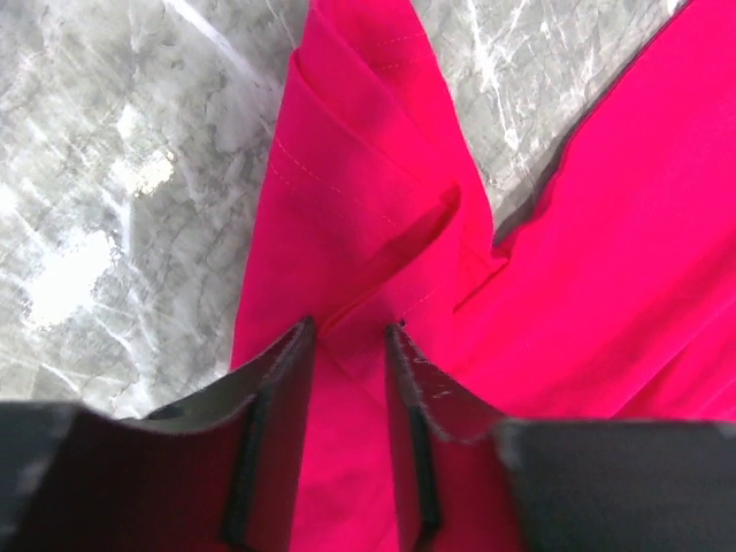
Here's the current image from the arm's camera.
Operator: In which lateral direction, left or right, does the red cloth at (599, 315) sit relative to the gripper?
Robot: right
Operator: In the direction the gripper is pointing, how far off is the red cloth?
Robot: 2.7 cm
